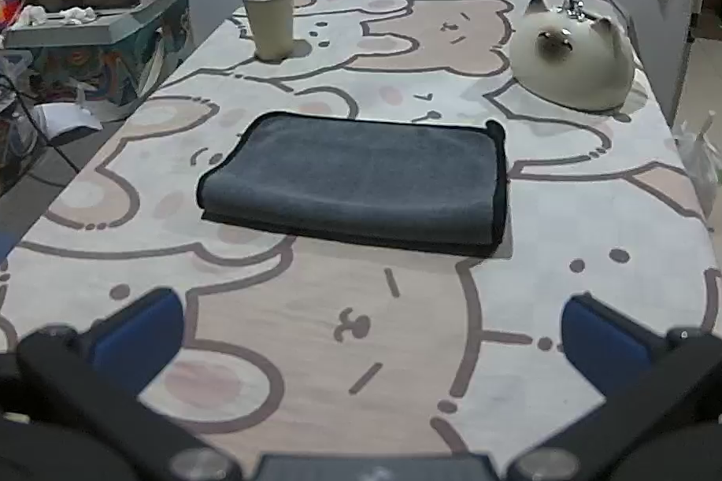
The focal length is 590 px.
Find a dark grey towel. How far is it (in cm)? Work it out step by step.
Location: (384, 183)
Endpoints: (203, 175), (505, 189)
Apparent size = sqrt((505 - 203)^2 + (189 - 175)^2) = 302 px
True size: about 30.5 cm
Depth = focal length * true size / apparent size = 590 * 30.5 / 302 = 59.6 cm
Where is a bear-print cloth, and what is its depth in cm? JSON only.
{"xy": [315, 347], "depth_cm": 44.6}
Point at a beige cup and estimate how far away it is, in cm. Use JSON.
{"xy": [271, 2], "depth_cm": 81.7}
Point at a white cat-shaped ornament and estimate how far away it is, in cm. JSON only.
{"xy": [572, 59], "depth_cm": 69.8}
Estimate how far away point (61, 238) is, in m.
0.558
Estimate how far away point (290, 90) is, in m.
0.794
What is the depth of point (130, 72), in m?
1.134
